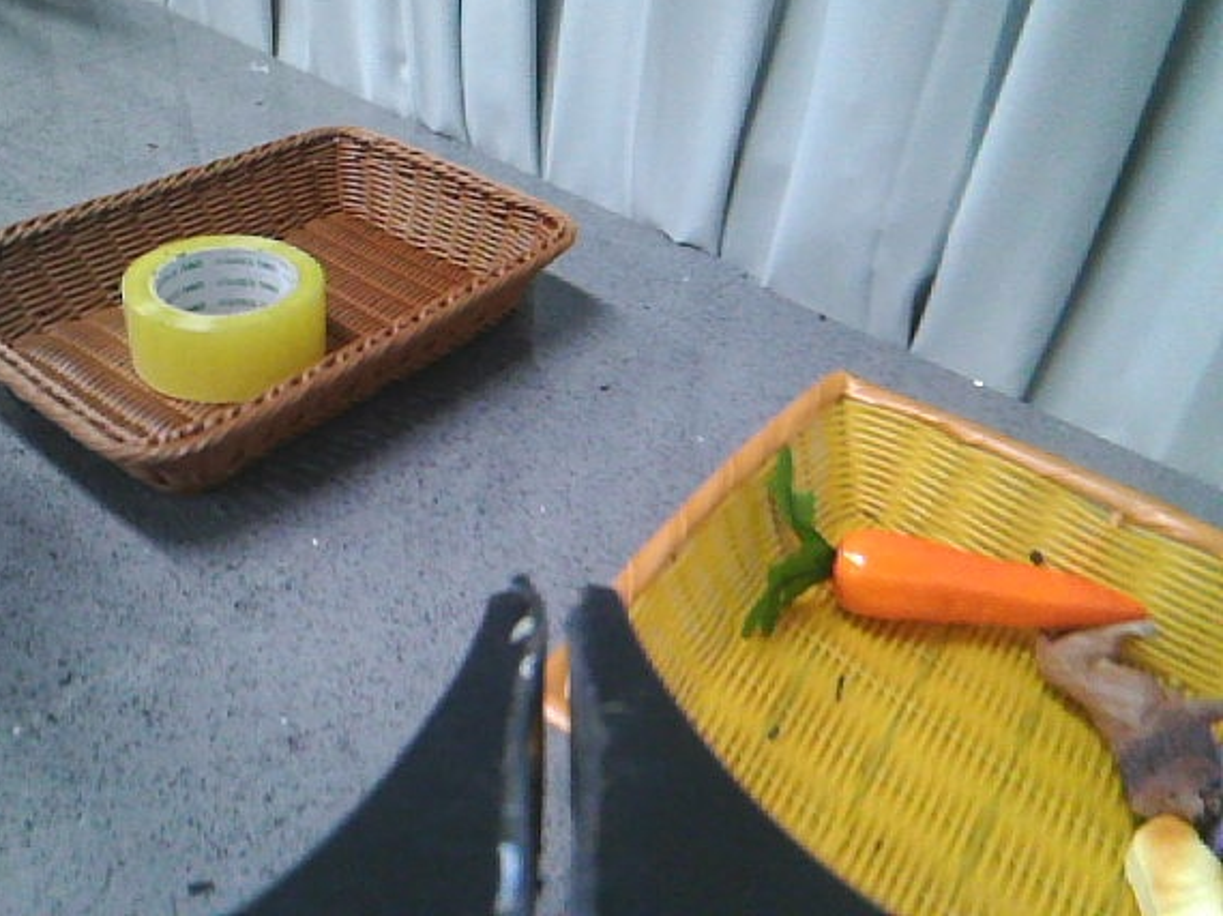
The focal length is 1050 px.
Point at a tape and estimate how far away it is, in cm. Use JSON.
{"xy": [219, 342], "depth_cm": 56.0}
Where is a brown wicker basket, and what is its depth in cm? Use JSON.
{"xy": [430, 249], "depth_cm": 74.8}
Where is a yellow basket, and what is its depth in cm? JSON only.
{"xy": [910, 749], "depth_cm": 44.4}
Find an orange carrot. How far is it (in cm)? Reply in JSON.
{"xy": [887, 573], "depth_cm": 47.9}
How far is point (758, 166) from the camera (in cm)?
76.1
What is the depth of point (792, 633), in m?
0.488
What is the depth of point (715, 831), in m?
0.070
